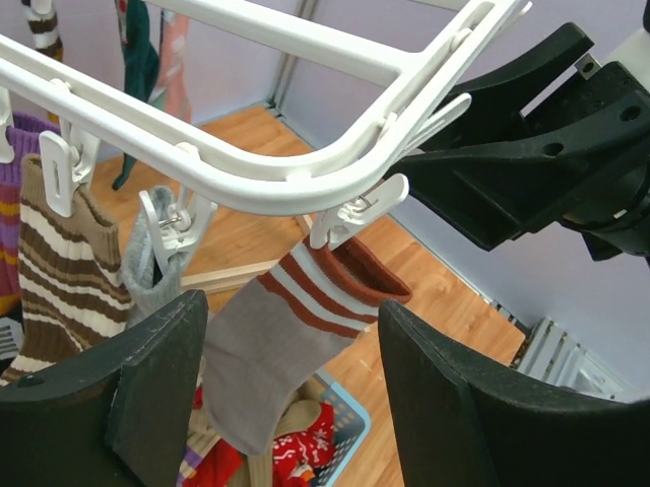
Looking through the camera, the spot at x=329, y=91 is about 92.0 cm away.
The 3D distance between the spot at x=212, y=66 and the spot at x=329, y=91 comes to 25.6 cm.
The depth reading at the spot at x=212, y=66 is 77.3 cm.
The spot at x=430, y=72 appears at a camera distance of 18.4 cm.
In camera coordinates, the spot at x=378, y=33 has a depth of 79.6 cm.
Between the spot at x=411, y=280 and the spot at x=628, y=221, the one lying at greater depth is the spot at x=411, y=280.
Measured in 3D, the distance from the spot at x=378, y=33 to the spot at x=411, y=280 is 44.7 cm.
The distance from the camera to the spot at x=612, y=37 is 60.1 cm.
